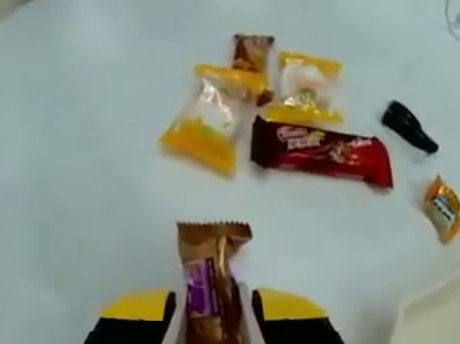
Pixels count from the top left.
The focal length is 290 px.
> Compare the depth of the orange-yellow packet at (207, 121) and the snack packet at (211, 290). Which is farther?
The orange-yellow packet.
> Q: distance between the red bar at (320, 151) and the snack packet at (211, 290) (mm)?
About 103 mm.
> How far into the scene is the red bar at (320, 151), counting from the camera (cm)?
About 16.7 cm.
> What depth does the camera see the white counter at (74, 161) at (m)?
About 0.195 m.
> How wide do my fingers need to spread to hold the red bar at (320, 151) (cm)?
About 2.8 cm.
